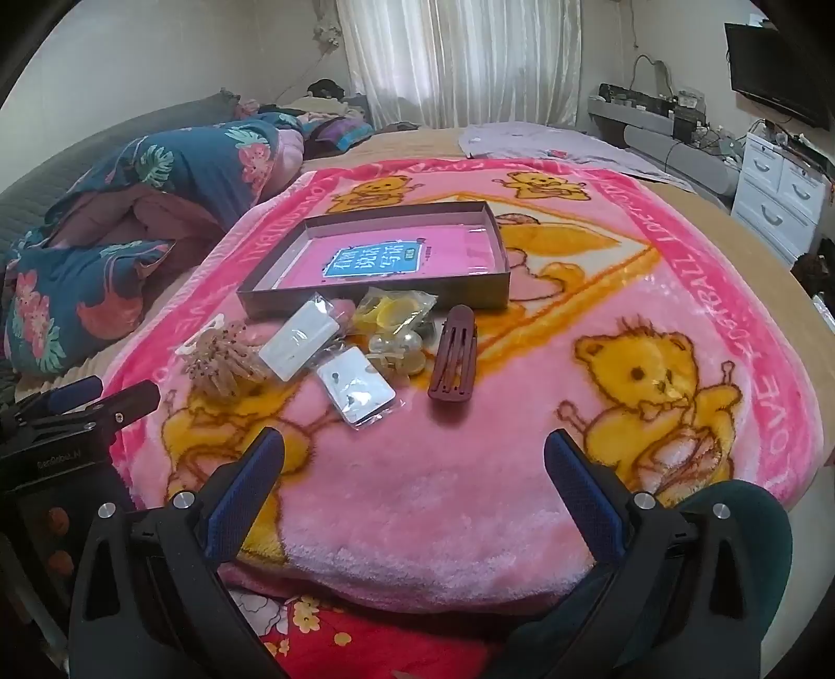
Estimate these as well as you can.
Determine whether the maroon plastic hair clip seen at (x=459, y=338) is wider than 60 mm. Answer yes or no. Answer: no
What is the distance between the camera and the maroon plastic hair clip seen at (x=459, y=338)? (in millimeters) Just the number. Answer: 268
